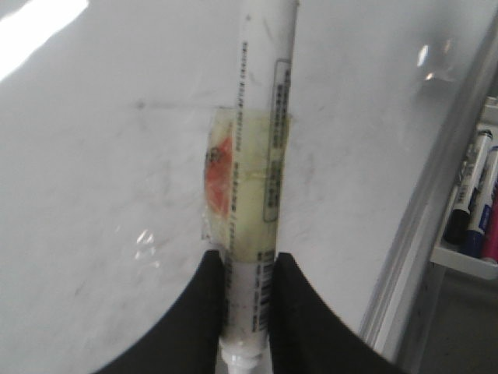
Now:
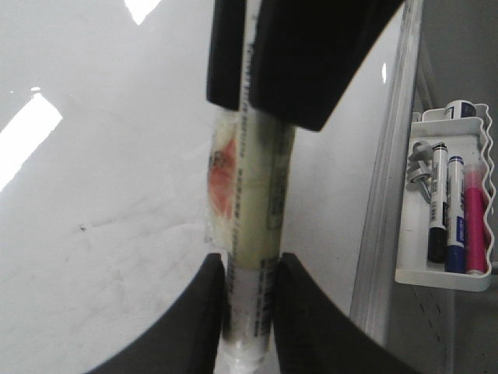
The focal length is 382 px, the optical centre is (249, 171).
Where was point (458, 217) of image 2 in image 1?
[486, 205]
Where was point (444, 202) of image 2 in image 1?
[475, 188]
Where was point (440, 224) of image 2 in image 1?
[465, 208]
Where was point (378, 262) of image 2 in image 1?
[426, 221]
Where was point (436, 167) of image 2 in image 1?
[477, 152]
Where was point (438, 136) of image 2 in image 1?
[486, 123]
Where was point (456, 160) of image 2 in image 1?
[497, 150]
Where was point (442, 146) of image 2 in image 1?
[488, 132]
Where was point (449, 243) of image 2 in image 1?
[470, 227]
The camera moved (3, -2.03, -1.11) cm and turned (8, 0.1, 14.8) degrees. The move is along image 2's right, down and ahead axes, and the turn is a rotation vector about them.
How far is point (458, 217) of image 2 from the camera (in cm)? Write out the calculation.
Match in image 1: (486, 205)
Lens distortion: small
Without the rotation = (486, 205) rotated by (-8, -0.1, -14.8) degrees = (495, 196)
Disparity in x = 495 - 458 = 37 px
Pixels from centre = 495 - 249 = 246 px
Depth = (focal length * move right - pixels from centre * move ahead) / disparity = (382 * 3 - 246 * (-1.11)) / 37 = (1146 - (-273.06)) / 37 = 1419.06 / 37 = 38.4 cm
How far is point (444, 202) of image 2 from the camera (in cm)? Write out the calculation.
Match in image 1: (475, 188)
Lens distortion: small
Without the rotation = (475, 188) rotated by (-8, -0.1, -14.8) degrees = (479, 182)
Disparity in x = 479 - 444 = 35 px
Pixels from centre = 479 - 249 = 230 px
Depth = (focal length * move right - pixels from centre * move ahead) / disparity = (382 * 3 - 230 * (-1.11)) / 35 = (1146 - (-255.3)) / 35 = 1401.3 / 35 = 40.0 cm
